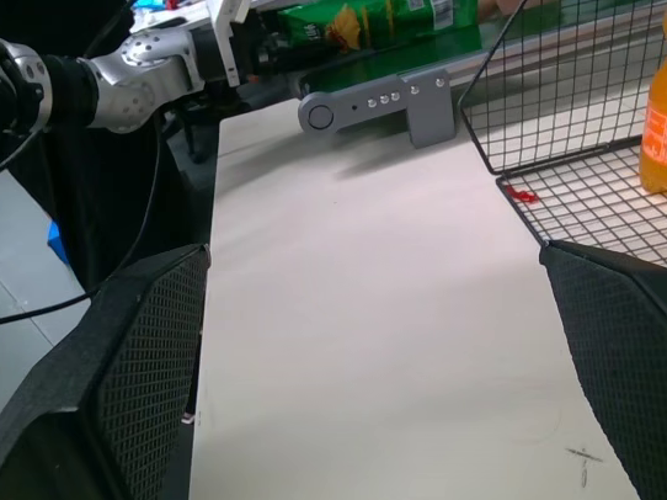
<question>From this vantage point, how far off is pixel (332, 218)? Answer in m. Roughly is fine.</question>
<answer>0.41</answer>
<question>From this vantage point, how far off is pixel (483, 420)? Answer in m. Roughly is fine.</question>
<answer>0.24</answer>
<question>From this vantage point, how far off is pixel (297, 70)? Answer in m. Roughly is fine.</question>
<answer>0.49</answer>
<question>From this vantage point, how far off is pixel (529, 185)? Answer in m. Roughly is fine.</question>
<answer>0.38</answer>
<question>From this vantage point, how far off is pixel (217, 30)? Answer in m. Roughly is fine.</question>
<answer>0.41</answer>
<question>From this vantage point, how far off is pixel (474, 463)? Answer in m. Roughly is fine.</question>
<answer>0.22</answer>
